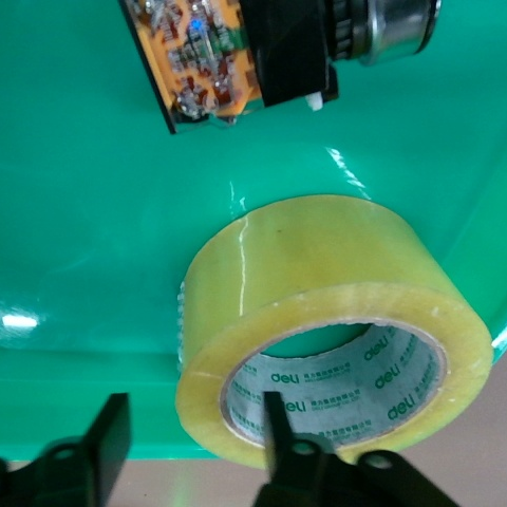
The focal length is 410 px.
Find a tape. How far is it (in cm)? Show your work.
Location: (308, 274)
Edge pixels: (182, 339), (478, 317)
Size in the image = √((478 - 182)² + (339 - 317)²) = 297 px
True size ≈ 9.5 cm
Distance = focal length · true size / size in the image = 410 · 9.5 / 297 = 13.1 cm
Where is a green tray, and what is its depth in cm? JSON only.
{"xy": [48, 217], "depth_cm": 14.6}
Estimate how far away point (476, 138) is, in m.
0.138
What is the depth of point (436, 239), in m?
0.164
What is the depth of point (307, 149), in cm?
13.6
